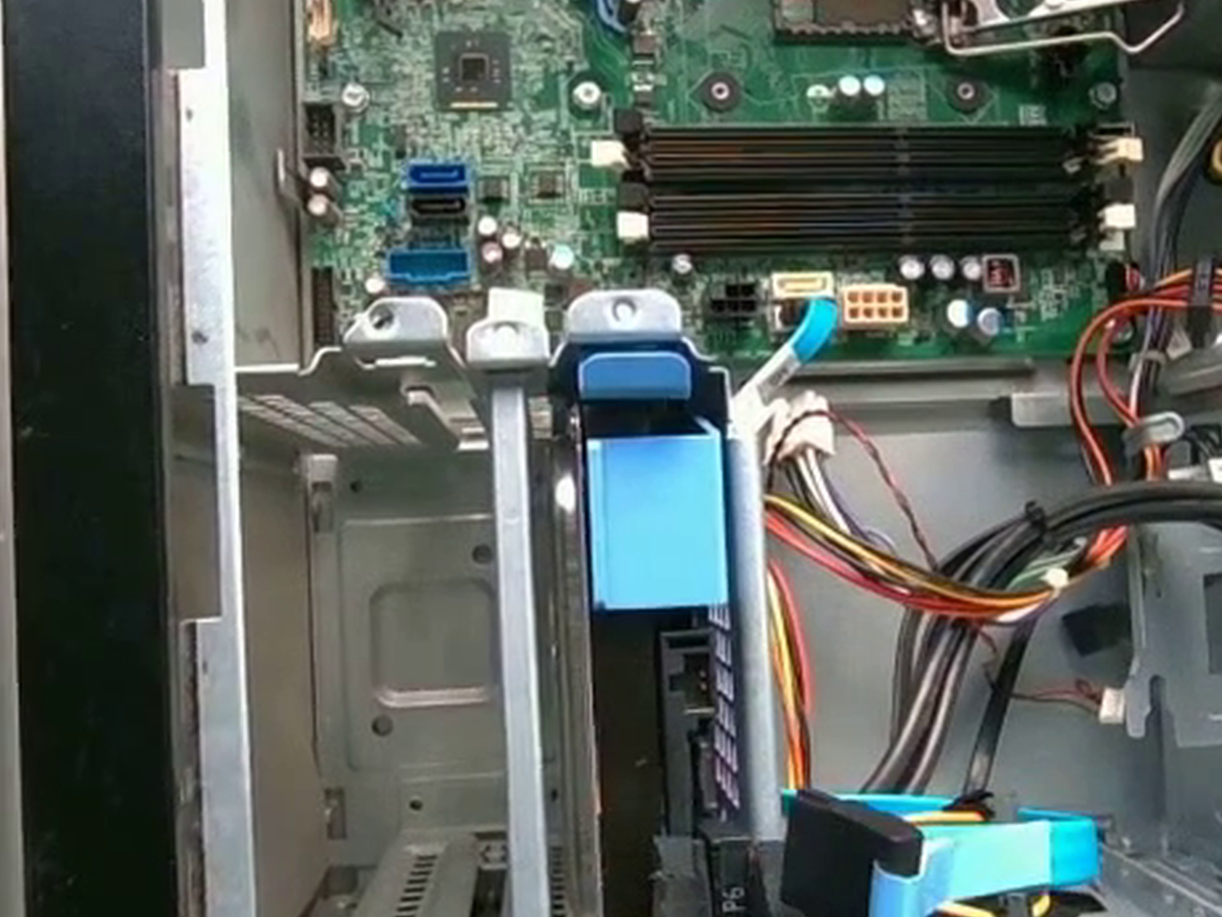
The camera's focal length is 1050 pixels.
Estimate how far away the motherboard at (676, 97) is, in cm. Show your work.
True size ≈ 24.4 cm
Endpoints: (304, 97), (1119, 97)
Size in the image = 1119 - 304 = 815 px
Distance = focal length × true size / size in the image = 1050 × 24.4 / 815 = 31.4 cm
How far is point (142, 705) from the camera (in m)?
0.135
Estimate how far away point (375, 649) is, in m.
0.308
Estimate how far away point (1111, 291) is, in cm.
31.8
